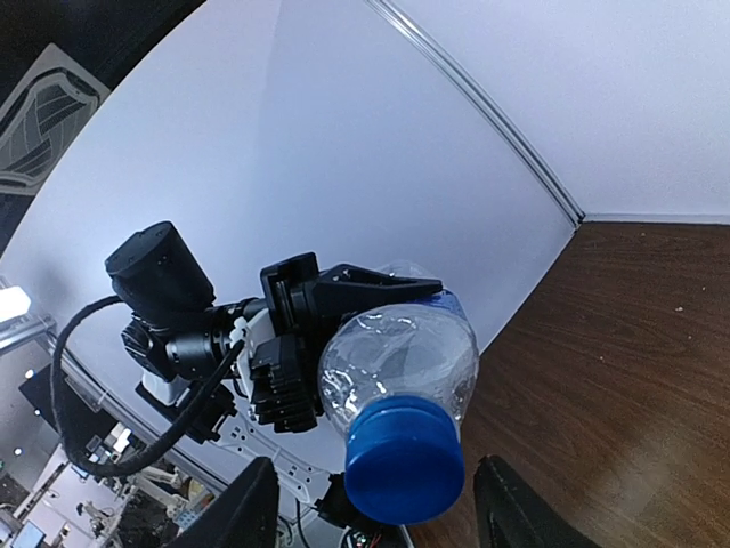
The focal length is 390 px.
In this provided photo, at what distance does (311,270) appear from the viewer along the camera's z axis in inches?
9.84

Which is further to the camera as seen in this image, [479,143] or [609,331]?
[479,143]

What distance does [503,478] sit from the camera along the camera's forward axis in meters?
0.077

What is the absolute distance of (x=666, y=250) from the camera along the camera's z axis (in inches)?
20.31

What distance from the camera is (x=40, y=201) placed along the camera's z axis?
603 mm

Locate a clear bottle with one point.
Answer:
(399, 354)

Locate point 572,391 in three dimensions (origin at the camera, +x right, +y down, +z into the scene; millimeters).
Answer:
(301, 178, 507)

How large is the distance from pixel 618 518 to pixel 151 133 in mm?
957

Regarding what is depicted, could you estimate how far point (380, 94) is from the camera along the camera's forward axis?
2.395 feet

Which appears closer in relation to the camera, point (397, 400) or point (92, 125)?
point (397, 400)

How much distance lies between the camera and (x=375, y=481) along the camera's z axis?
0.082m

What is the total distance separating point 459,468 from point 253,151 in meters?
0.715

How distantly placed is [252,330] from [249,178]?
22.17 inches

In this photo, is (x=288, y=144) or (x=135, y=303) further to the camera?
(x=288, y=144)

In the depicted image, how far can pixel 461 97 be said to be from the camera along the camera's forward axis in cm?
76.4

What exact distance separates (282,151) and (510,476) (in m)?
0.715

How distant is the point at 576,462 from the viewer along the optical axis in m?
0.411

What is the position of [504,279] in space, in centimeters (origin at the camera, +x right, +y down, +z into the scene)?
(29.5, 1.6, 82.0)
